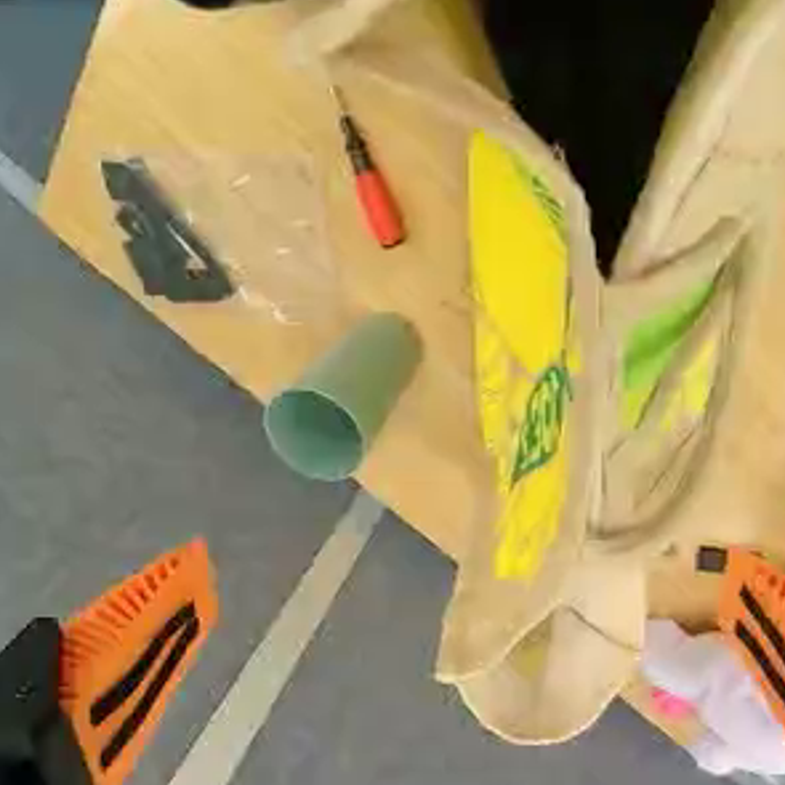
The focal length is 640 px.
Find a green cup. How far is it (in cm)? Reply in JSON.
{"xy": [341, 395], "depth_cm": 49.7}
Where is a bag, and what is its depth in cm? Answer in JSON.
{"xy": [530, 352], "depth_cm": 45.4}
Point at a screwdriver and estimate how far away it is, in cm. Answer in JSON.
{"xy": [371, 187], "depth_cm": 54.9}
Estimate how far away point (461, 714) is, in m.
0.724
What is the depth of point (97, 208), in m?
0.657
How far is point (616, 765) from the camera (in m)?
0.829
